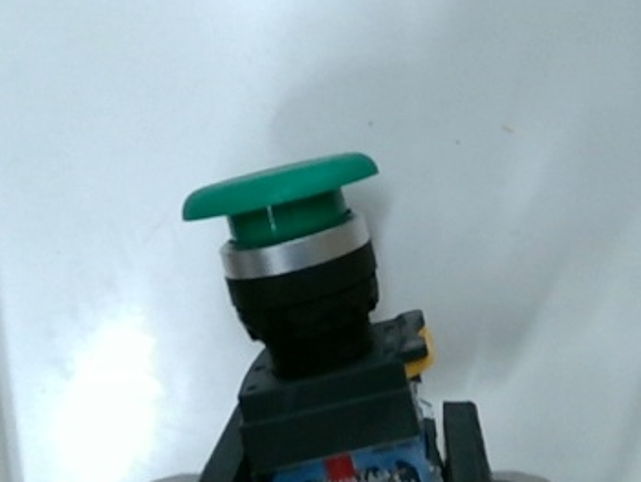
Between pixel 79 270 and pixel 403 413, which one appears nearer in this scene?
pixel 403 413

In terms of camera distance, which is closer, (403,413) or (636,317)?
(403,413)

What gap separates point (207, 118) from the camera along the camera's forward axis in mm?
177

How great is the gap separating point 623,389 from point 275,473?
0.332 feet

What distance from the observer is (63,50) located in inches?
6.90

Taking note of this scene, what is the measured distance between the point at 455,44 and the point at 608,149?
0.047m

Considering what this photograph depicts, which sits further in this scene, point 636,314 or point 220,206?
point 636,314

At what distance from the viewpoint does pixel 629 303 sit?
179mm

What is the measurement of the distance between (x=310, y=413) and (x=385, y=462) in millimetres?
17

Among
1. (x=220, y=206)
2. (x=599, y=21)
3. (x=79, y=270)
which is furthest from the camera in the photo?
(x=79, y=270)

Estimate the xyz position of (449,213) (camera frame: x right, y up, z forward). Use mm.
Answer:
(33, 7, 177)

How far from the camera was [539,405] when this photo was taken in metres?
0.187

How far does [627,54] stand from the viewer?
0.544 ft

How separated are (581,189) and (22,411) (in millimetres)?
154

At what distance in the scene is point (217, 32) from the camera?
17.2 centimetres

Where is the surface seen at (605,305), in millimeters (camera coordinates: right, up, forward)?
(74, -17, 179)

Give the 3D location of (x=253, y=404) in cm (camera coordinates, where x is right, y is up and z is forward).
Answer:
(-1.2, -2.9, 13.4)

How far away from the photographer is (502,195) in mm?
175

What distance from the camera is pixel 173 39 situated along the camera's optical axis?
17.3 cm

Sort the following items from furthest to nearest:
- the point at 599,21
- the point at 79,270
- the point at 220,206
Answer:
the point at 79,270
the point at 599,21
the point at 220,206

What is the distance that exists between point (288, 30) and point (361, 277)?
0.071 metres

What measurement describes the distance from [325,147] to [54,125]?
0.066 metres

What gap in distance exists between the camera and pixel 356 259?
133 mm
